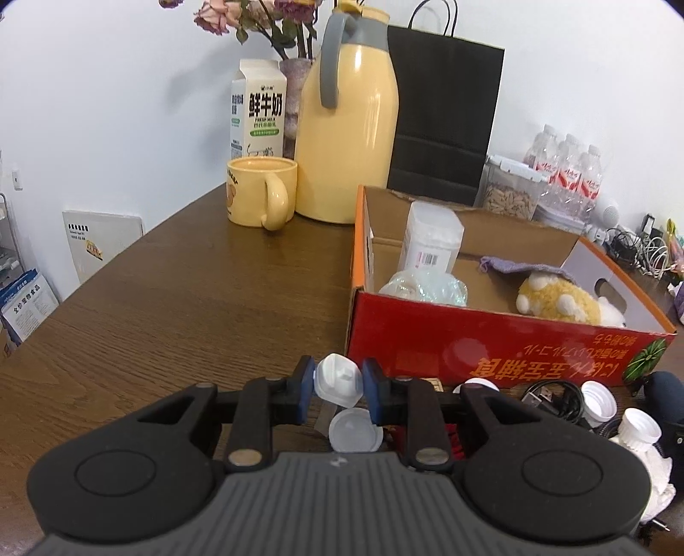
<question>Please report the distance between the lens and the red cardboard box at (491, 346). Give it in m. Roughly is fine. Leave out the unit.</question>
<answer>0.18</answer>
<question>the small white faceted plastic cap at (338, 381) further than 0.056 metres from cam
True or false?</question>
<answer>true</answer>
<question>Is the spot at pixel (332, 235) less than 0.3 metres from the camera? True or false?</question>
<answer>false</answer>
